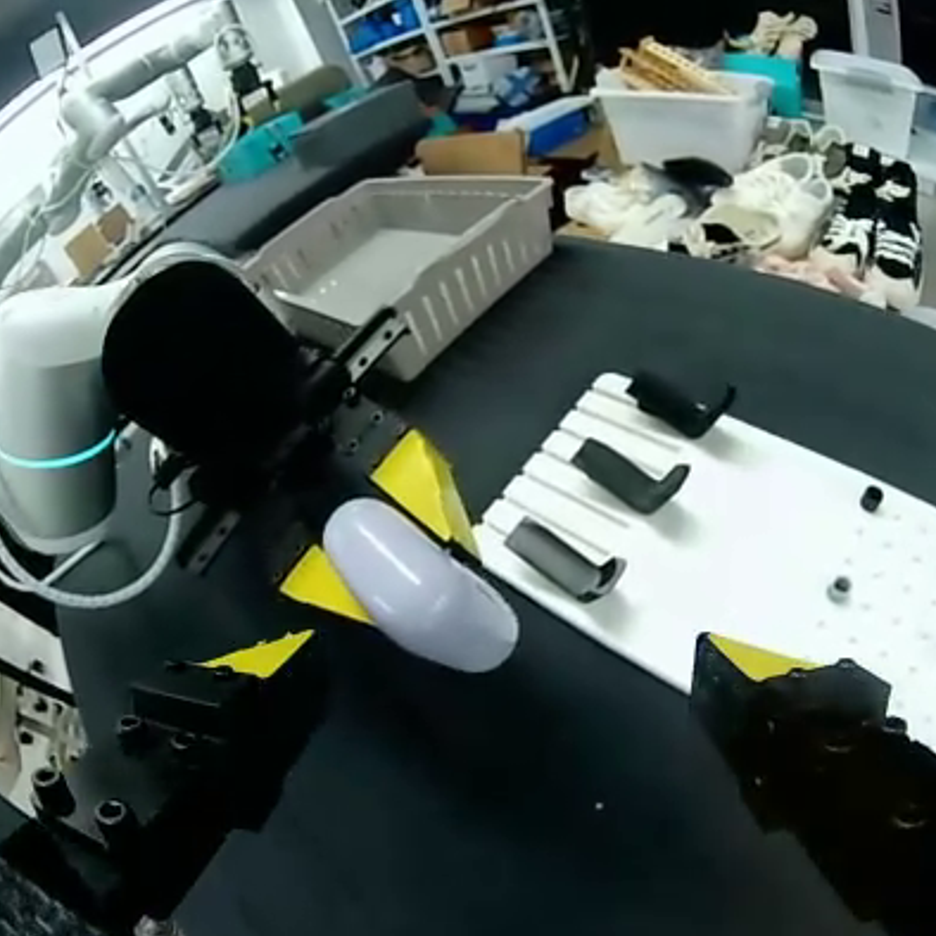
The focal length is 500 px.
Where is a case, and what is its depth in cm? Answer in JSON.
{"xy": [421, 585], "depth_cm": 11.2}
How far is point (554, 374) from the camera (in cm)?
37.6
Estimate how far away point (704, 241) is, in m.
0.695
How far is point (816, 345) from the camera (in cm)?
32.2
